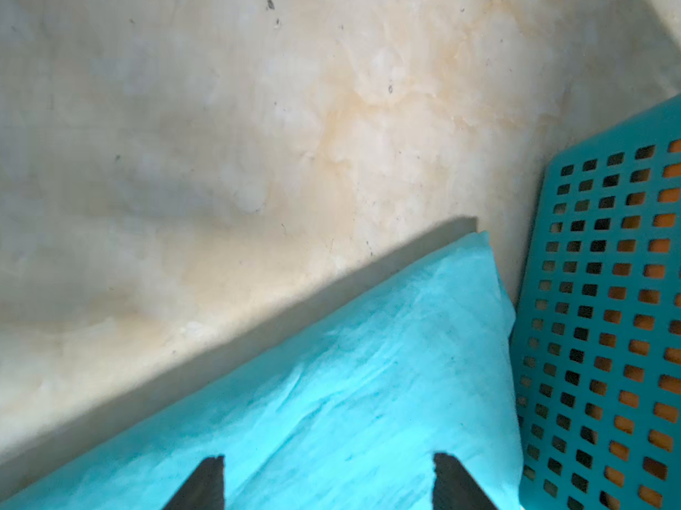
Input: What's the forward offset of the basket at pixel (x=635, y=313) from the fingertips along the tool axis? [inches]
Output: 2.9 inches
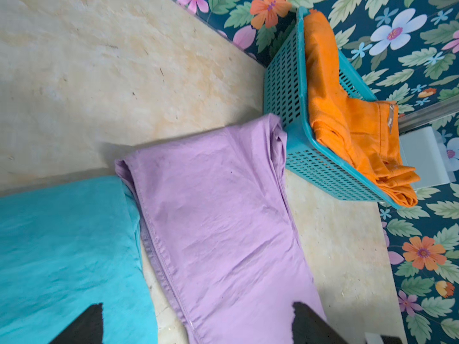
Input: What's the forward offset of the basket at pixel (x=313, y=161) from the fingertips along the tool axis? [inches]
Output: 10.8 inches
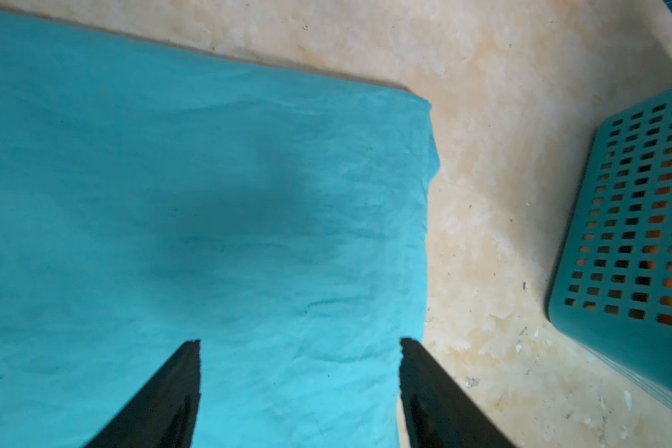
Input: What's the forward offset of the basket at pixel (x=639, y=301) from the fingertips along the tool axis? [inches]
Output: 3.0 inches
